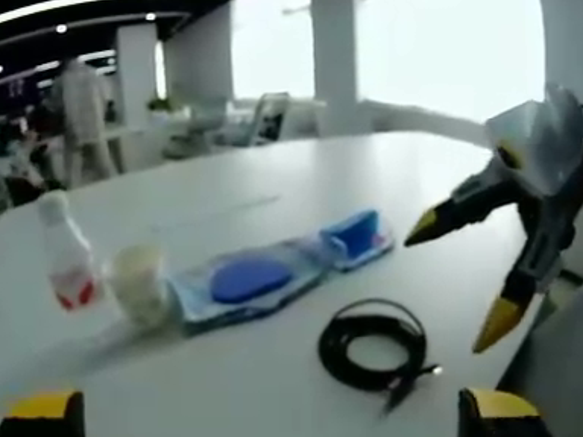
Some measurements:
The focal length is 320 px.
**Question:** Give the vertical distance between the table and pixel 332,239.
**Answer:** 0.034 m

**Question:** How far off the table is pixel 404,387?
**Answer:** 0.000 m

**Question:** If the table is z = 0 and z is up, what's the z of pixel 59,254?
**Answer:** 0.122 m

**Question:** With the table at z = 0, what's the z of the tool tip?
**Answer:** 0.134 m

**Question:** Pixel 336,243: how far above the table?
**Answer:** 0.030 m

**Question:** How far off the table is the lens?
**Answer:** 0.240 m

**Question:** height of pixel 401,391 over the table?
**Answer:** 0.000 m

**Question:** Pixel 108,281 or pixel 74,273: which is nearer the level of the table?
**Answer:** Pixel 108,281

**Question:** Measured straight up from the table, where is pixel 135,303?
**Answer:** 0.045 m

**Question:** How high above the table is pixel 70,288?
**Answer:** 0.087 m

